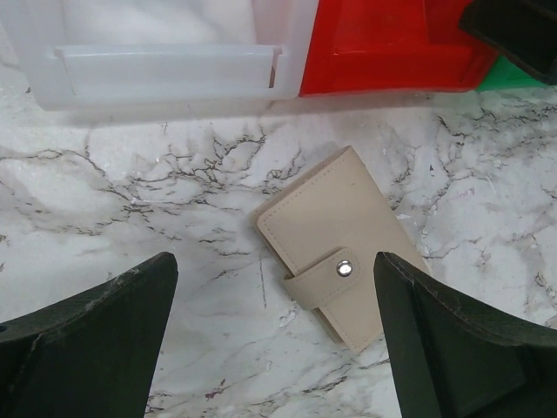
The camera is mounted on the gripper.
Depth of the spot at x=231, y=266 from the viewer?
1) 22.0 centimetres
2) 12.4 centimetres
1
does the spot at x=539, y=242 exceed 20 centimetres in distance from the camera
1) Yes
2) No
1
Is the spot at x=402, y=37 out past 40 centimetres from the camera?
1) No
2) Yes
1
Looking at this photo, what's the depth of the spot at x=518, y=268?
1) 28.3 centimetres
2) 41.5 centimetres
1
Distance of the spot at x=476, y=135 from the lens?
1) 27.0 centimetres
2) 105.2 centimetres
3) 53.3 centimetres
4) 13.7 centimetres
1
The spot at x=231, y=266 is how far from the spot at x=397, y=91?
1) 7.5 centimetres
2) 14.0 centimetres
2
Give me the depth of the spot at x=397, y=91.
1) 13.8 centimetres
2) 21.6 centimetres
2
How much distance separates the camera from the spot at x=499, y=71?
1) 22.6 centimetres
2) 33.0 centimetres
1
